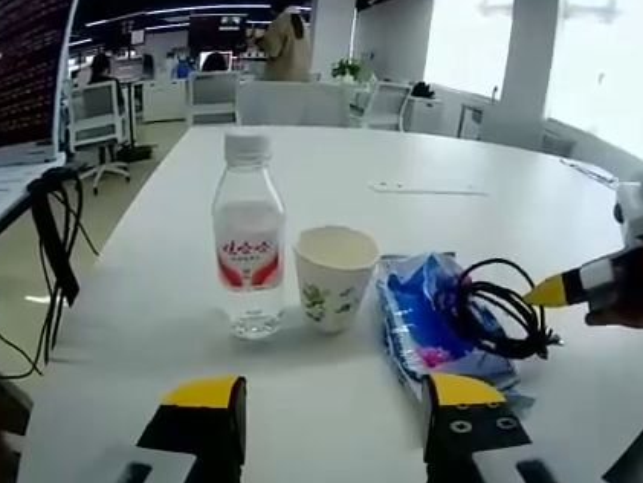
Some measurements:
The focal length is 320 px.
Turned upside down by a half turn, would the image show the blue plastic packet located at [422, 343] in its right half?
no
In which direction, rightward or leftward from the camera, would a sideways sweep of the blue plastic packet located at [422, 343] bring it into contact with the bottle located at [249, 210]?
leftward
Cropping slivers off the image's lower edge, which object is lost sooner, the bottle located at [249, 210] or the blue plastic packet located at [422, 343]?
the blue plastic packet
